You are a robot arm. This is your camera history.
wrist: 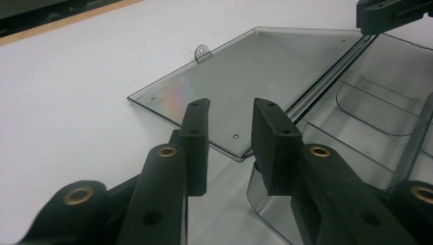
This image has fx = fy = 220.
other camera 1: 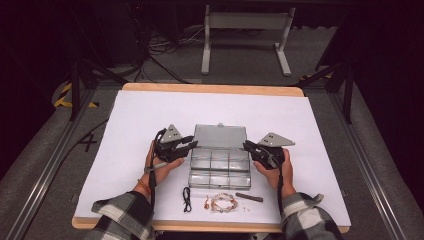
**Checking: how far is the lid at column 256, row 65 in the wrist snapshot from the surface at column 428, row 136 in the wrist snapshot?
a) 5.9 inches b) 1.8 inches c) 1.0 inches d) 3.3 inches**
a

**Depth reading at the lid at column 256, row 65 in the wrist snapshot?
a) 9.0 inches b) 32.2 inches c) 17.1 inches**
a

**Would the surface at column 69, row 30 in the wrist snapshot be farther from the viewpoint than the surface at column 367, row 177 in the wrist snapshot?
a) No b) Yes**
b

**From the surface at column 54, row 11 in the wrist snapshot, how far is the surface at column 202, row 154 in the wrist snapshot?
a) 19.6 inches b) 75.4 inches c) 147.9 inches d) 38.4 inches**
b

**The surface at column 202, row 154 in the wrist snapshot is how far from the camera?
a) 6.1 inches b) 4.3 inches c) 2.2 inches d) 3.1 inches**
d

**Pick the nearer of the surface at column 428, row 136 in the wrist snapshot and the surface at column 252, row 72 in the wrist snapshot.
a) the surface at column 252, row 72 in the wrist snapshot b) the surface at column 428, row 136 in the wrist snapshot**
b

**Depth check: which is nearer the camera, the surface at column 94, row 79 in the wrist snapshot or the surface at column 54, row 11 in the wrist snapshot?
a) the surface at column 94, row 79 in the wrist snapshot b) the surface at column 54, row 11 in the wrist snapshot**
a

